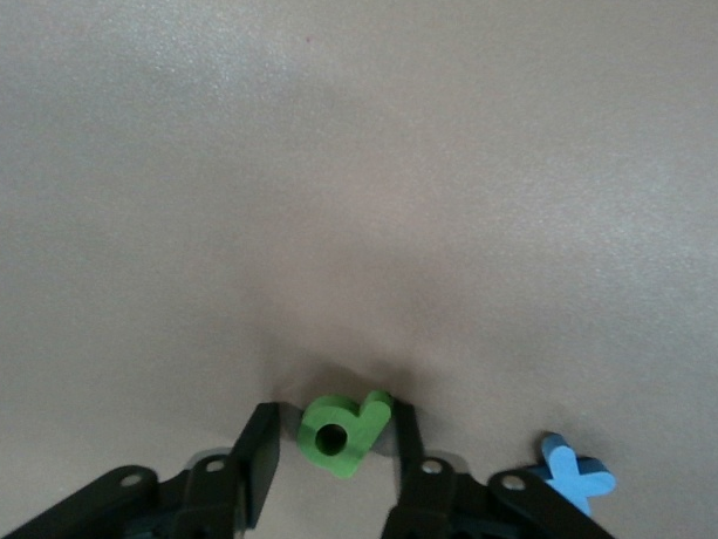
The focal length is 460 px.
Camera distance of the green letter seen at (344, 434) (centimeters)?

15.4

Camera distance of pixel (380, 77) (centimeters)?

13.2

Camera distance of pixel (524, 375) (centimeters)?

14.6

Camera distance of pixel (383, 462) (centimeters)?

15.5

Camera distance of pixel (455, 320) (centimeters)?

14.4

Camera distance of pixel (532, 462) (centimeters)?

15.1

